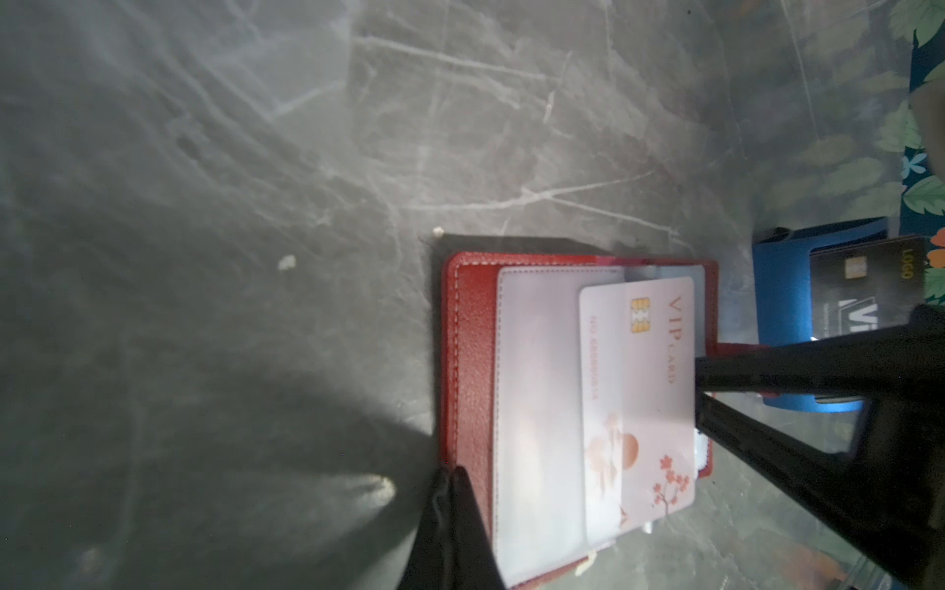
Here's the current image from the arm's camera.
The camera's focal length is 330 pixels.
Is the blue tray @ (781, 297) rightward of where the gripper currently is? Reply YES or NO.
YES.
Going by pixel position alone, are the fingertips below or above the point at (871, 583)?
Above.
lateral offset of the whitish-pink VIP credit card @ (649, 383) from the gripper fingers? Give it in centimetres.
Right: 6.9 cm.
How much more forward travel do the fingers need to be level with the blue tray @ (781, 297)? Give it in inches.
4.4 in.
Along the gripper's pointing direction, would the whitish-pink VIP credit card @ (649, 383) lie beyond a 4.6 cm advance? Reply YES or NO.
NO.
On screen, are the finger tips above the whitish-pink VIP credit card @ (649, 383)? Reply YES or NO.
NO.
